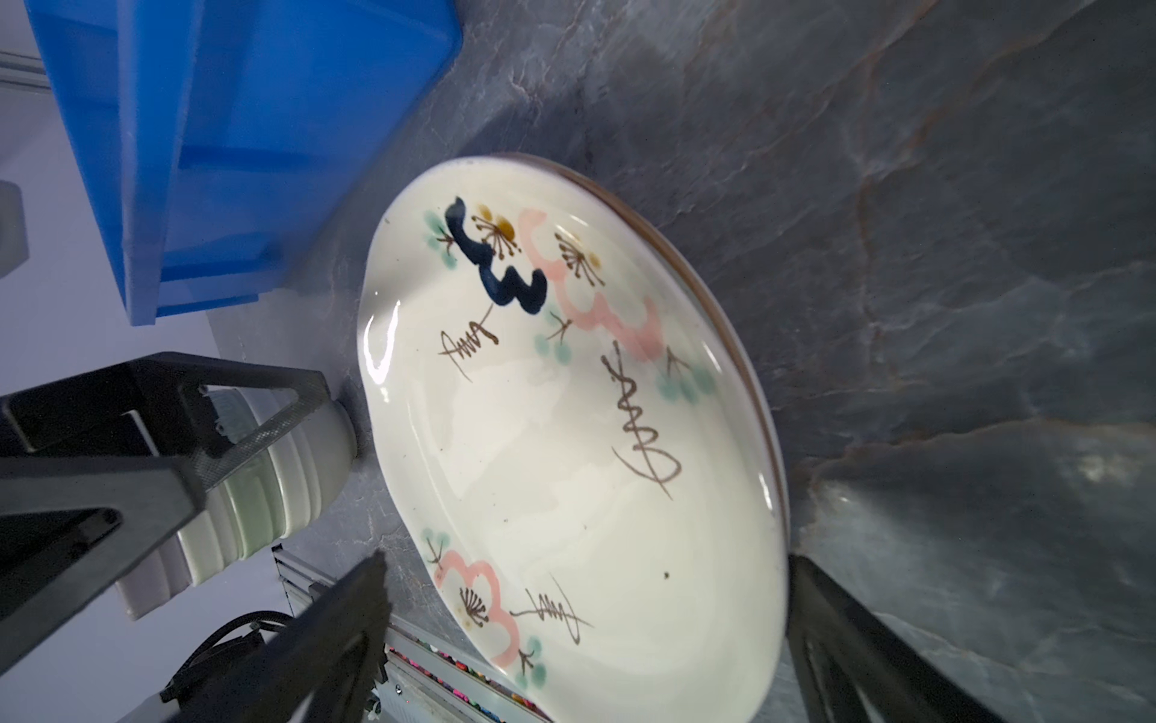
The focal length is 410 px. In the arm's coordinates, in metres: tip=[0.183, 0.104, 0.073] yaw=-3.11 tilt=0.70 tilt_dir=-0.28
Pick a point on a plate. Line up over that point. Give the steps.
Plate: pixel (575, 440)
Going straight down, the gripper lands at: (654, 502)
Offset right in the image ≈ -0.032 m
Offset up in the image ≈ 0.008 m
Image right, in the arm's axes = (cos(yaw), sin(yaw)) = (cos(-3.11), sin(-3.11)) = (-1.000, -0.032)
Image up, in the arm's axes = (-sin(yaw), cos(yaw)) = (0.032, -1.000)
Move = offset right × image right + offset up × image up = -0.032 × (-1.000, -0.032) + 0.008 × (0.032, -1.000) = (0.032, -0.007) m
New position = tip + move = (0.183, 0.104) + (0.032, -0.007) = (0.215, 0.097) m
Distance to move = √(0.032² + (-0.007)²) = 0.033 m
Lined up to begin with (within 0.02 m)? 0.033 ≥ 0.02, so no
